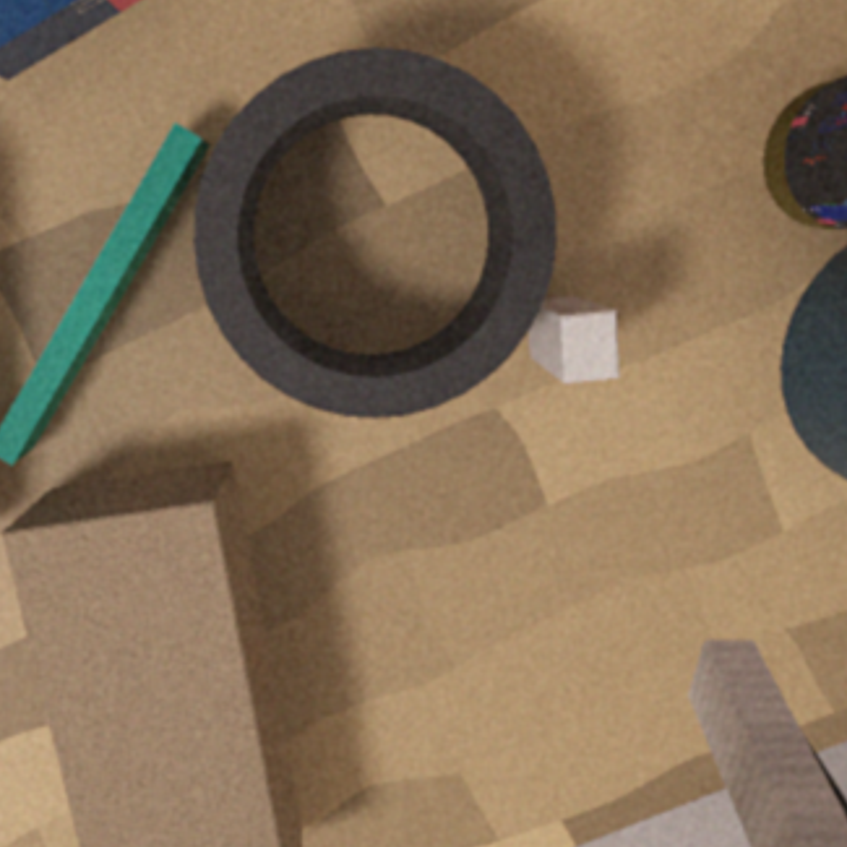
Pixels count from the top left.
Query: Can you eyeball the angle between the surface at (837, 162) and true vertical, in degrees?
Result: 0 deg.
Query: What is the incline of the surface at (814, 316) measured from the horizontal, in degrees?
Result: 90 deg.
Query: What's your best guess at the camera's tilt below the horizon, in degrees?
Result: 77 deg.
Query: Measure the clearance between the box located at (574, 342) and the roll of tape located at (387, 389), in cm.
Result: 0.5 centimetres.
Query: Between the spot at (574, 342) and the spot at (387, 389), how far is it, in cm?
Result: 5.4 centimetres.
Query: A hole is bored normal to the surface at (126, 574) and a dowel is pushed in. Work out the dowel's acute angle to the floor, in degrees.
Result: 90 deg.
